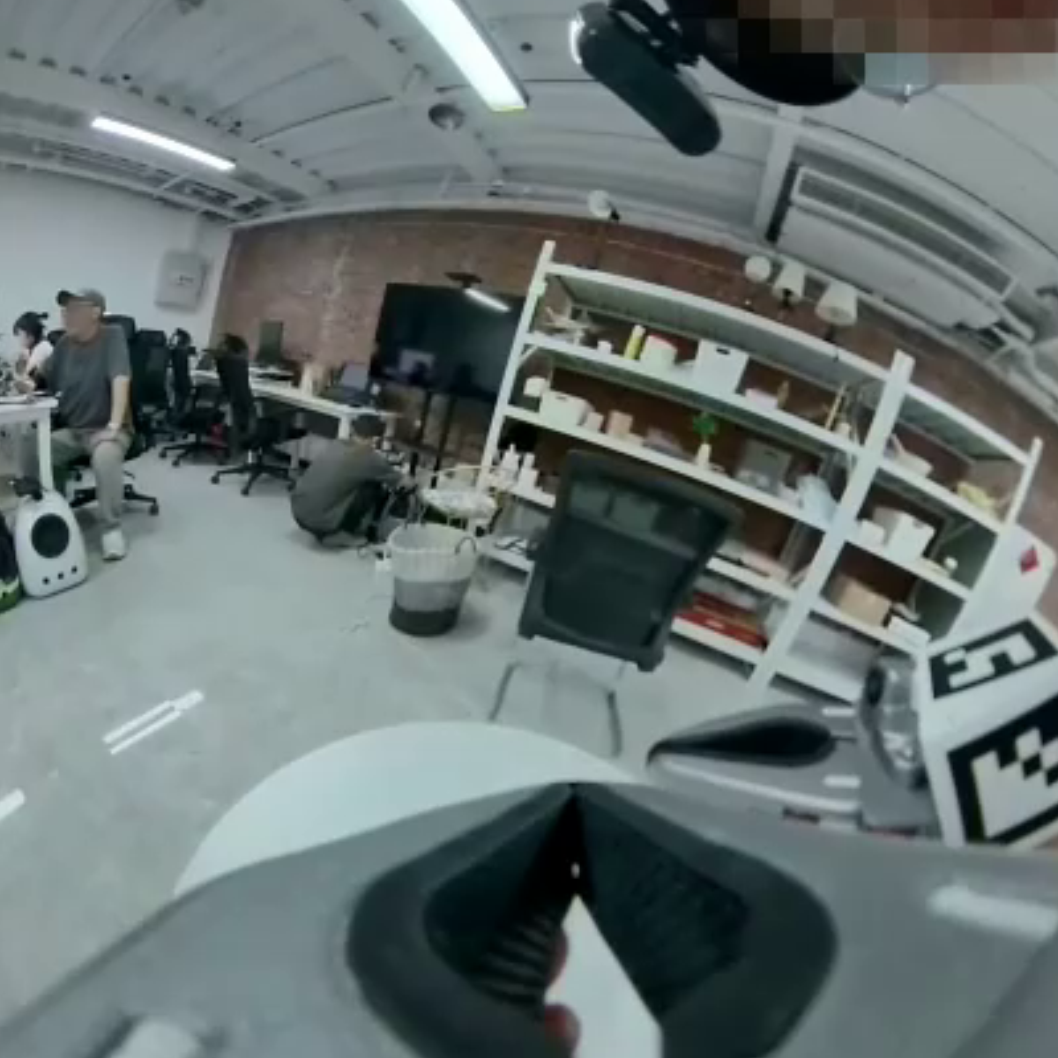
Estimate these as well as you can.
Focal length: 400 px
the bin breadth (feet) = 1.1
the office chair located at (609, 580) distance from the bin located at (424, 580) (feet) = 2.6
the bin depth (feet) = 5.0
